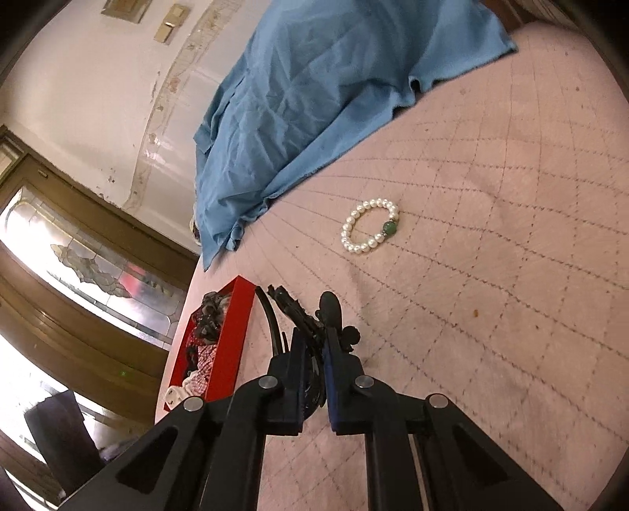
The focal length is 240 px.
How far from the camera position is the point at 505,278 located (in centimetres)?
10.9

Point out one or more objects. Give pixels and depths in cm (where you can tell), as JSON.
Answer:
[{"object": "bracelet", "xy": [370, 230]}, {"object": "red tray", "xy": [232, 334], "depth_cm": 31.7}]

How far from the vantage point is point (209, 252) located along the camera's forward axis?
695mm

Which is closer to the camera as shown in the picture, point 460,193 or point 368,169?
point 460,193

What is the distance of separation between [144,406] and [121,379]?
6.69 inches

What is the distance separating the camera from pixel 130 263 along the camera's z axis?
1.035 m

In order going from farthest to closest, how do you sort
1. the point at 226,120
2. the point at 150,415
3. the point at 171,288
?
the point at 171,288 → the point at 150,415 → the point at 226,120

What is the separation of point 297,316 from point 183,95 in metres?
0.980

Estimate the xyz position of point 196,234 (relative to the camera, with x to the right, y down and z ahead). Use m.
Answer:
(-0.422, -0.140, 0.817)

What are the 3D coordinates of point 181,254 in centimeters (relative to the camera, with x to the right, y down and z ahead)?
(-75.3, -10.4, 126.2)

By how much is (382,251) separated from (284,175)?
1.235 feet

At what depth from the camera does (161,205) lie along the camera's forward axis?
1137 mm

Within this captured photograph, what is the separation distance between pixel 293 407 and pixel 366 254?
175 millimetres

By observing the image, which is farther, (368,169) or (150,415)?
(150,415)

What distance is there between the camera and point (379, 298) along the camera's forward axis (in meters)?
0.187

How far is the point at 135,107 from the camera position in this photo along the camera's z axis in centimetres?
64.5

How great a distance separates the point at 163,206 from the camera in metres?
1.146

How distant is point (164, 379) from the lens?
2.161 feet
